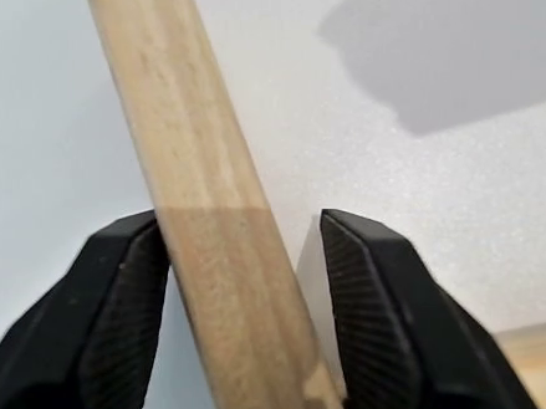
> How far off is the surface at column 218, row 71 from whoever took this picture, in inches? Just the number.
3.4
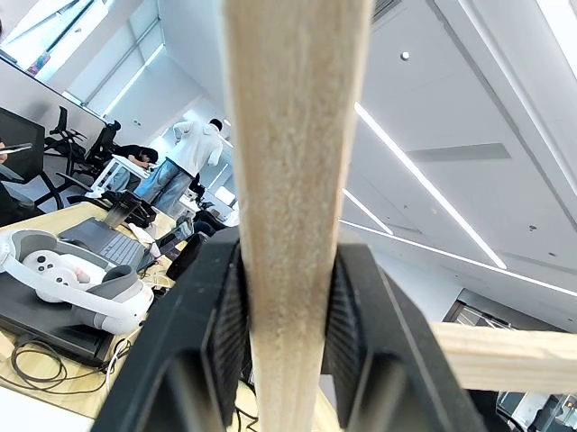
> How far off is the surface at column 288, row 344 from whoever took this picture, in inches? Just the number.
3.3
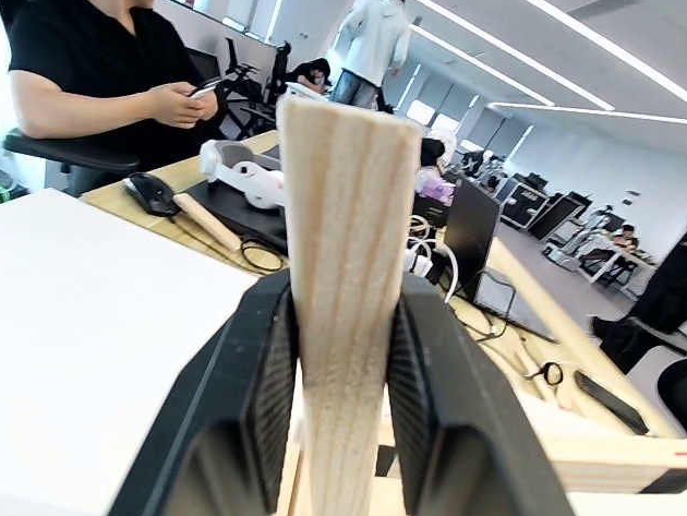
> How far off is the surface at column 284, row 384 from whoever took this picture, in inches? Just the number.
2.7
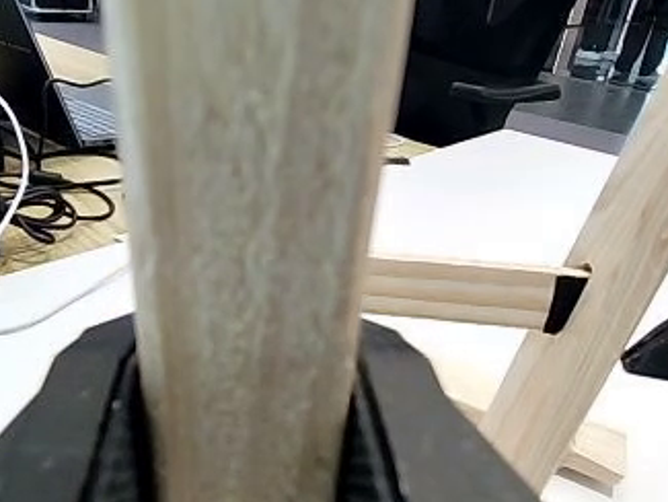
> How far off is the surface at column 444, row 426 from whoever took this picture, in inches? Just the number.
2.7
